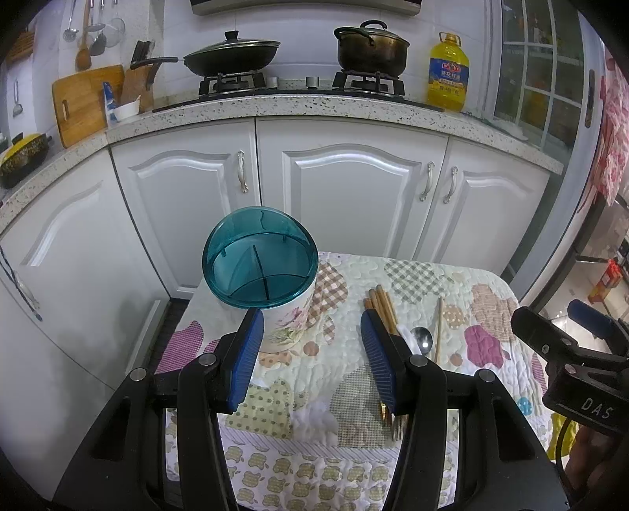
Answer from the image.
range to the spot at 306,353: 11.3 inches.
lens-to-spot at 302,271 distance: 9.9 inches.
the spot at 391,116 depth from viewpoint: 16.1 inches.
